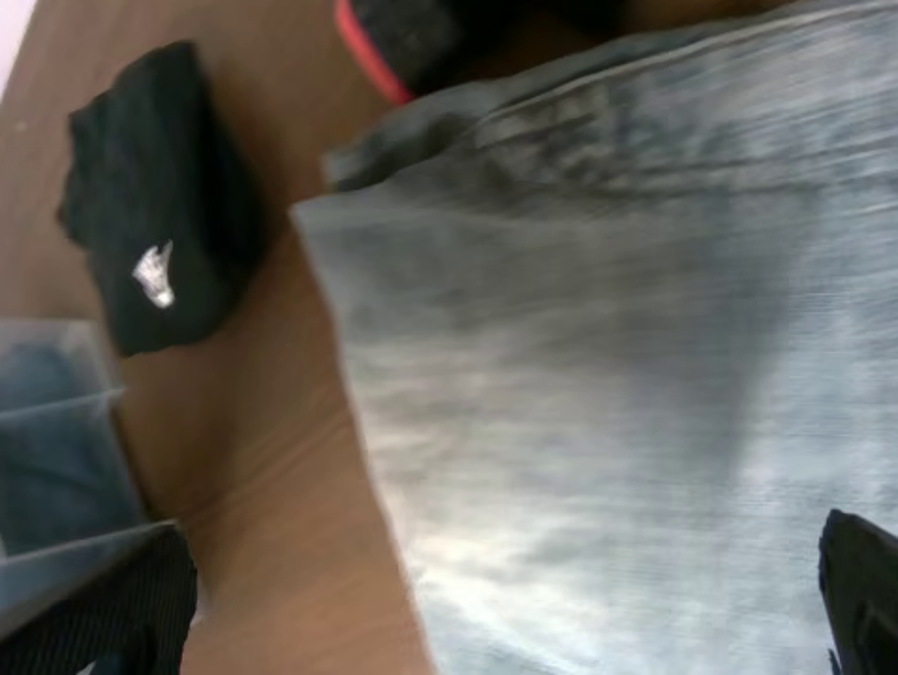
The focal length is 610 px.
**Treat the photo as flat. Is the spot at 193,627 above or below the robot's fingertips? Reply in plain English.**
In the photo, the spot at 193,627 is below the robot's fingertips.

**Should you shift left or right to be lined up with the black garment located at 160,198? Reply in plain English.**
Horizontally, the black garment located at 160,198 is offset from the gripper to the left.

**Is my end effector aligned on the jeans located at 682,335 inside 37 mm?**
no

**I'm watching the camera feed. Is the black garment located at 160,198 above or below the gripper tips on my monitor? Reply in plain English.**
The black garment located at 160,198 appears above the gripper tips in the photo.

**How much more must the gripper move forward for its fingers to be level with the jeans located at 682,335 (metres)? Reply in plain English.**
To be level with the jeans located at 682,335, the gripper must still advance 0.080 m.

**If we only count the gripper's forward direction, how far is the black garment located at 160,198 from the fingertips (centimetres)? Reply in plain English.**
The forward distance from the fingertips along the gripper's axis to the black garment located at 160,198 is 25.4 cm.

